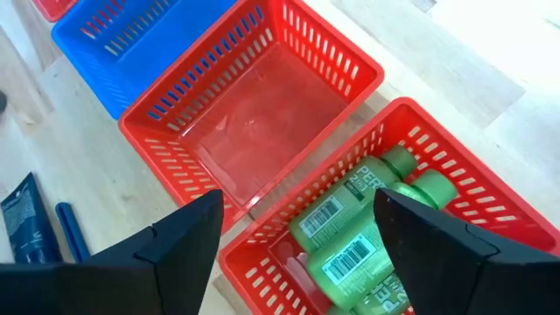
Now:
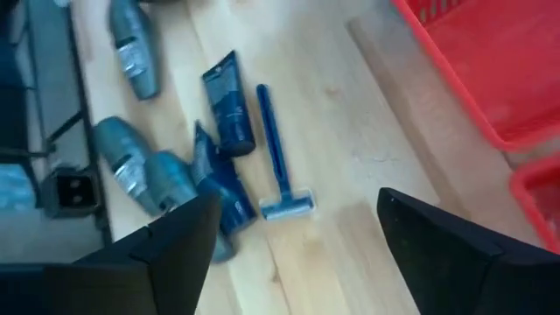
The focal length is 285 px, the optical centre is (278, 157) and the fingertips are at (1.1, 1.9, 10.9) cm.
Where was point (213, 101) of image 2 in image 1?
[10, 231]
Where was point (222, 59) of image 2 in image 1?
[21, 182]
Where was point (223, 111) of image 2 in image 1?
[18, 243]
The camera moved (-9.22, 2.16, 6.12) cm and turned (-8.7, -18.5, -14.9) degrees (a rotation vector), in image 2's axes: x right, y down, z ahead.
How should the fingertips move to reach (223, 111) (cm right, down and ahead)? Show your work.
Match in image 1: (18, 243)
Lens distortion: small
Without the rotation = (18, 243) rotated by (8.7, 18.5, 14.9) degrees = (149, 141)
Parallax in x = 149 - 223 = -74 px
Pixels from centre = 149 - 278 = -129 px
Depth = (focal length × move right - pixels from centre × move ahead) / parallax = (285 × (-9.22) - (-129) × 6.12) / (-74) = (-2627.7 - (-789.48)) / (-74) = -1838.22 / (-74) = 24.8 cm
Right of the camera = (x - centre x) × depth / focal length = (223 - 278) × 24.8 / 285 = -4.8 cm
Down from the camera = (y - centre y) × depth / focal length = (111 - 157) × 24.8 / 285 = -4.0 cm
From the fingertips = (right, down, depth) - fingertips = (-4.8, -4.0, 24.8) - (1.1, 1.9, 10.9) = (-5.9, -5.9, 13.9) cm
Would the fingertips close on that exact spot? no
